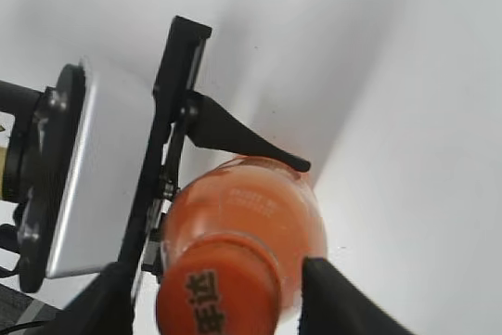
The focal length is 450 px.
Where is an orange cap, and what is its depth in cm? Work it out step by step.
Pixel: (217, 298)
Endpoints: (160, 287), (276, 325)
Span in the image = √((276 − 160)² + (325 − 287)²) = 122 px
Actual span ≈ 2.8 cm
Depth = focal length × actual span / span in the image = 450 × 2.8 / 122 = 10.3 cm
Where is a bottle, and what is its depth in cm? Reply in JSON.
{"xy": [252, 216], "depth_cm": 13.5}
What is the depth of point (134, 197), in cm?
15.4
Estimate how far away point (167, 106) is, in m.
0.21
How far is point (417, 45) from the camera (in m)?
0.31
